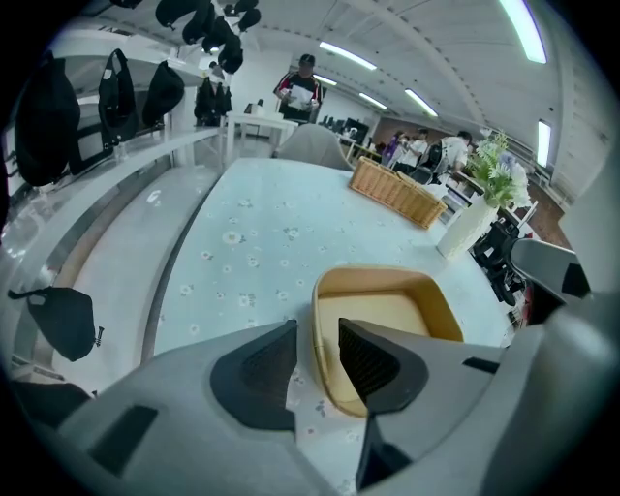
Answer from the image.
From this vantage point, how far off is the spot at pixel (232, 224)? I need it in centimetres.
18.6 cm

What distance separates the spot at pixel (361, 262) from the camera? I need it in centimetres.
21.4 cm

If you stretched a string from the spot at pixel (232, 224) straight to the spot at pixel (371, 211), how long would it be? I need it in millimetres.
311 mm

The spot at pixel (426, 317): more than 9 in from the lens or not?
No

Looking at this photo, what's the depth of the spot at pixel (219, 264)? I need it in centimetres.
14.3 cm

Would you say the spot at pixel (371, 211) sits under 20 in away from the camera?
Yes

